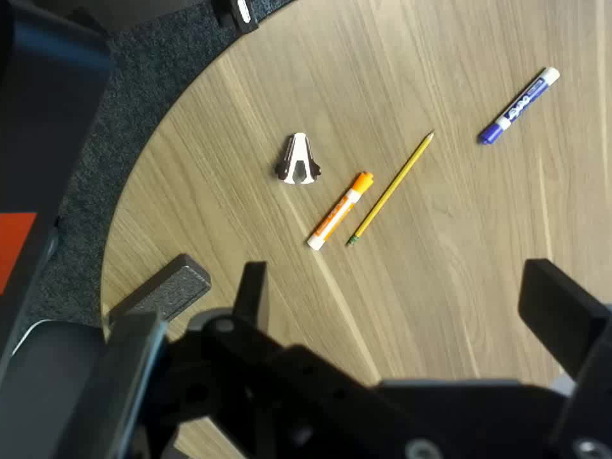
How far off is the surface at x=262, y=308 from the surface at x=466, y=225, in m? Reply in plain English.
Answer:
The distance from the surface at x=466, y=225 to the surface at x=262, y=308 is 0.585 metres.
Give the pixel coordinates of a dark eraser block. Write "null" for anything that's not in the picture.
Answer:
x=166, y=289
